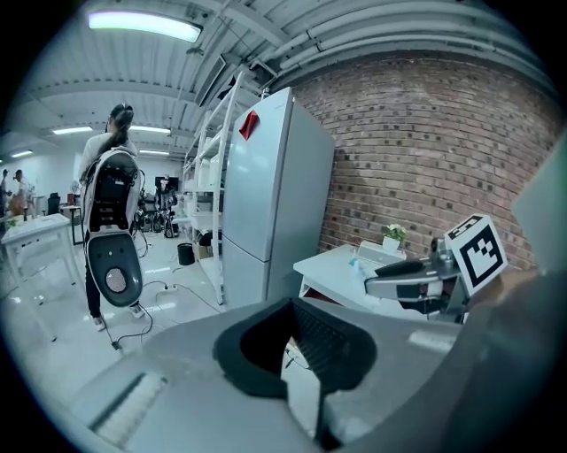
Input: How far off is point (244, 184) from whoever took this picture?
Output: Point (244, 184) is at a depth of 0.676 m.
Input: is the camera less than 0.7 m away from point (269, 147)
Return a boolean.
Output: True
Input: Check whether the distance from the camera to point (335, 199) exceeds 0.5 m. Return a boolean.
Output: True
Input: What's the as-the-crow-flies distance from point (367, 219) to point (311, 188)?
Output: Point (311, 188) lies at a distance from point (367, 219) of about 0.432 m.
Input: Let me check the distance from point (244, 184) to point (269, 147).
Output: Measured point to point, point (244, 184) and point (269, 147) are 0.243 m apart.
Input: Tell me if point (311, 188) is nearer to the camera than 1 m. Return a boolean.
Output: True
